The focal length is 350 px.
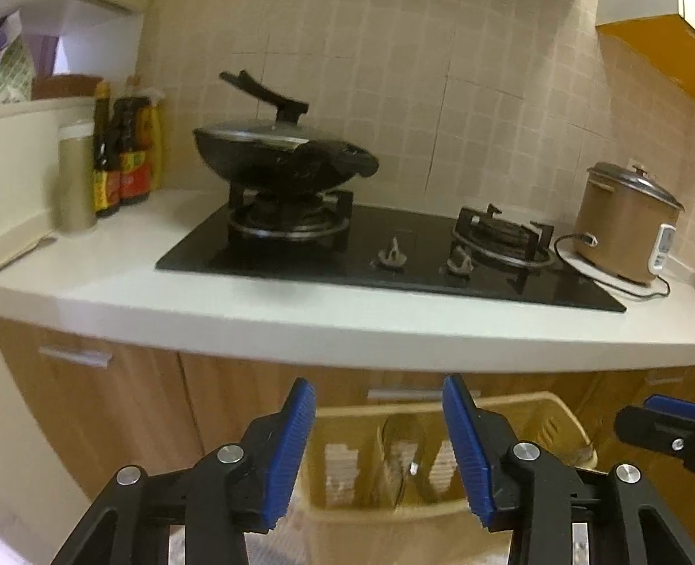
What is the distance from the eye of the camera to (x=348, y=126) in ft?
2.662

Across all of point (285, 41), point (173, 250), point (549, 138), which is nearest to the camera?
point (173, 250)

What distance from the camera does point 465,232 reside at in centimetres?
64.5

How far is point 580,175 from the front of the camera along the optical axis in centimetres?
85.5

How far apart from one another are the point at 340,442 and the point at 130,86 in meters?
0.815

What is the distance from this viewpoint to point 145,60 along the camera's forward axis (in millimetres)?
688

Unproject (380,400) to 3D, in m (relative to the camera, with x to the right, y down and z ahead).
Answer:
(0.038, 0.138, 0.400)

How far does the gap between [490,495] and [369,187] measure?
0.868m

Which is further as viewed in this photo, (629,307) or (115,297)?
(629,307)

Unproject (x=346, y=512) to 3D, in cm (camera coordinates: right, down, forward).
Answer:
(-0.3, 11.1, 14.6)

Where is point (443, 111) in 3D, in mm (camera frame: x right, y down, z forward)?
(231, -434, 794)

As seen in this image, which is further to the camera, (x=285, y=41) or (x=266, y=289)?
(x=285, y=41)

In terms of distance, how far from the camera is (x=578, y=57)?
696 millimetres

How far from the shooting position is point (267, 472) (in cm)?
7.2

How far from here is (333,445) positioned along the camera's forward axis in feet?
0.687

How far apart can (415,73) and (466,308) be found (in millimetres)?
644

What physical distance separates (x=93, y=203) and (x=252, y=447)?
0.641m

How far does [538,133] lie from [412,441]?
3.015 feet

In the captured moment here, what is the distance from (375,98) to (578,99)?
0.590 meters

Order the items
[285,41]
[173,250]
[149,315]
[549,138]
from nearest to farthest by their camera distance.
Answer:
1. [149,315]
2. [173,250]
3. [285,41]
4. [549,138]

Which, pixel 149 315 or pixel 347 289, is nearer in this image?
pixel 149 315

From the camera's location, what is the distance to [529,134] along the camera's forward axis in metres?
0.812

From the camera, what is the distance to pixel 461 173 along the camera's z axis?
86.5cm
